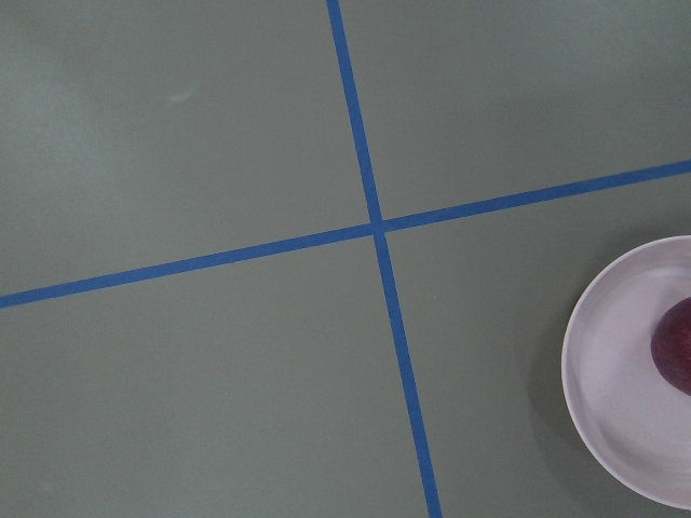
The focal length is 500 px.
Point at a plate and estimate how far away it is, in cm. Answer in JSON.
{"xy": [610, 372], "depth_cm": 39.0}
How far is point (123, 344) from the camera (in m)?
0.42
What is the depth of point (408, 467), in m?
0.40
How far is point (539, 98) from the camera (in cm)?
41.5
